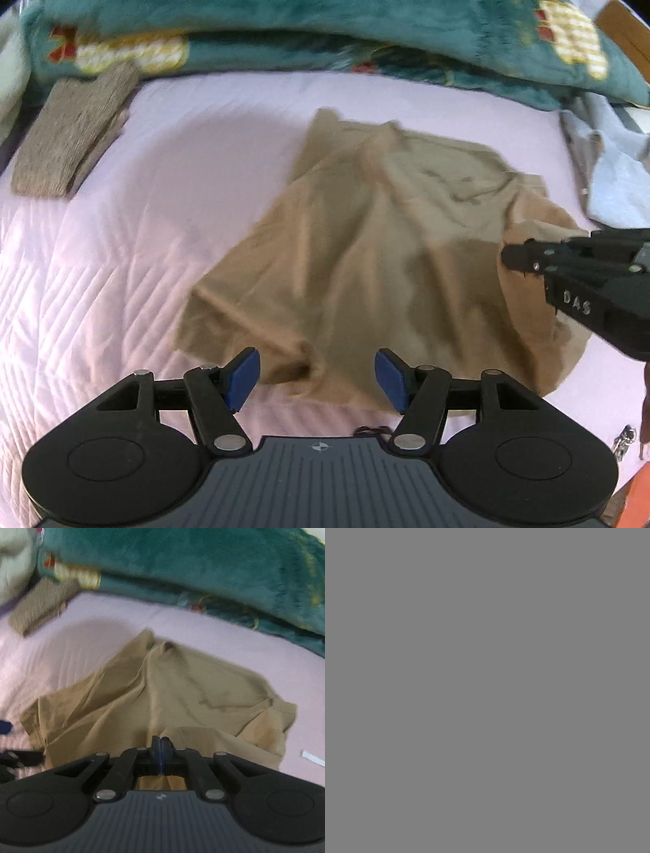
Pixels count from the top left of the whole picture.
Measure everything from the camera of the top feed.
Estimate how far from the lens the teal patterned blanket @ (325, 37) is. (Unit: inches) Somewhere near 13.7in.
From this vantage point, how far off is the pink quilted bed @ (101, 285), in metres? Close to 0.271m.
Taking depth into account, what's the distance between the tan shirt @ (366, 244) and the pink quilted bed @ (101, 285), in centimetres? I get 28.2cm.
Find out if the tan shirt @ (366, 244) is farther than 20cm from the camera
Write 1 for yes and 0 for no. 1
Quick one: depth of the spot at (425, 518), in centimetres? That's 3.7cm.
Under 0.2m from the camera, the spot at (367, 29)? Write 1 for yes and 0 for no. 0
